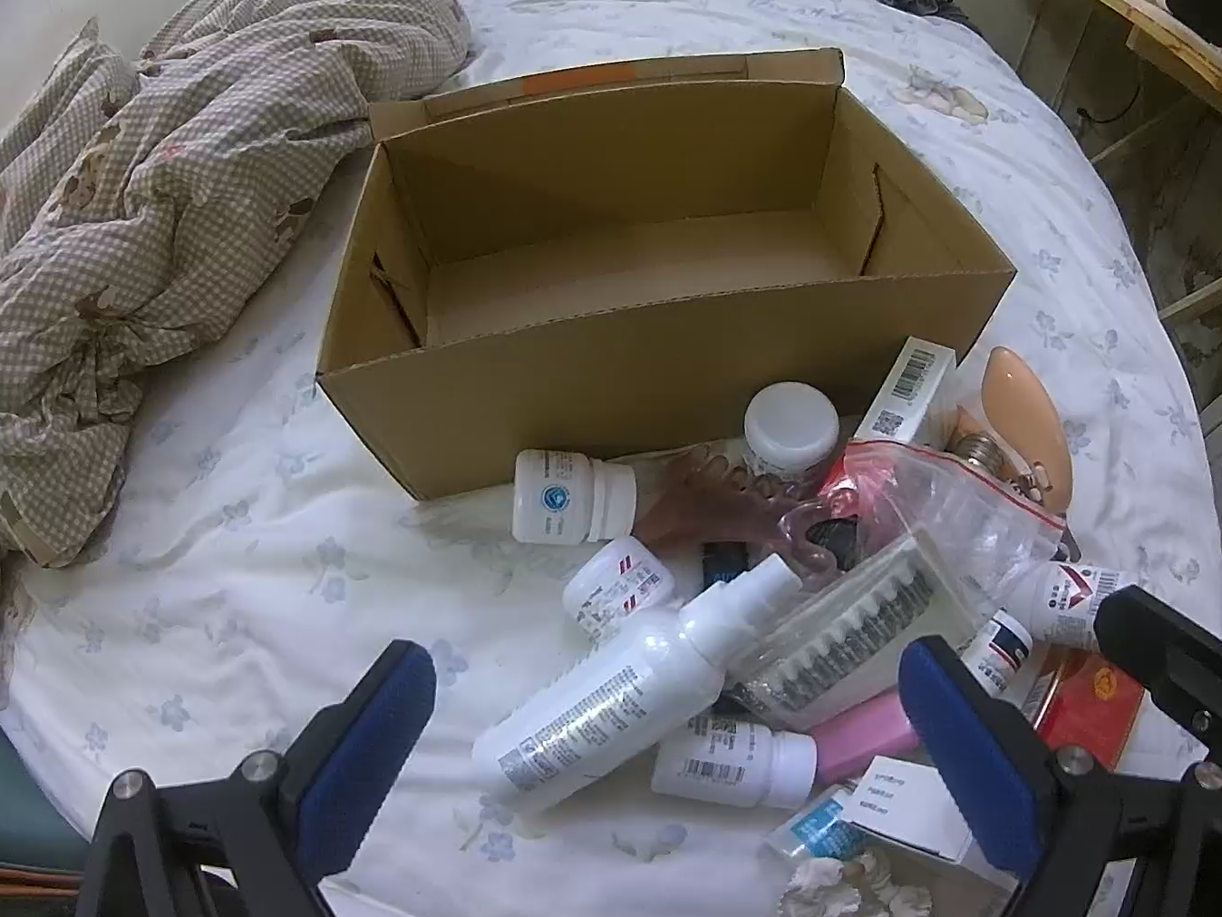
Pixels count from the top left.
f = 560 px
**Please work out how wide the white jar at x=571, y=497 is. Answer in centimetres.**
5.0 cm

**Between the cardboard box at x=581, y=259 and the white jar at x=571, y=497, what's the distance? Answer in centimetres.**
18.3 cm

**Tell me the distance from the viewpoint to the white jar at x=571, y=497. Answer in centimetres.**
22.0 cm

